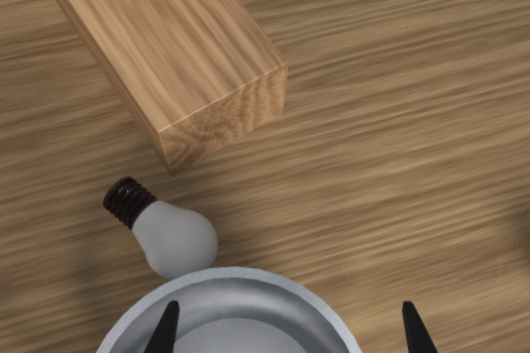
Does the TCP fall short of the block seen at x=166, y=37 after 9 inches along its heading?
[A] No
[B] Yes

A

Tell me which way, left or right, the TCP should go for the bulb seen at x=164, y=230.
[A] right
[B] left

B

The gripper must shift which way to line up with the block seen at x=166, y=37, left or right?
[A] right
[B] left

B

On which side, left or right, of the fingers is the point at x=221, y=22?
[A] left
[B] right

A

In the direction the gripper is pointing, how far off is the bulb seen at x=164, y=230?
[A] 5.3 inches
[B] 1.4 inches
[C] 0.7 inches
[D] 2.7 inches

D

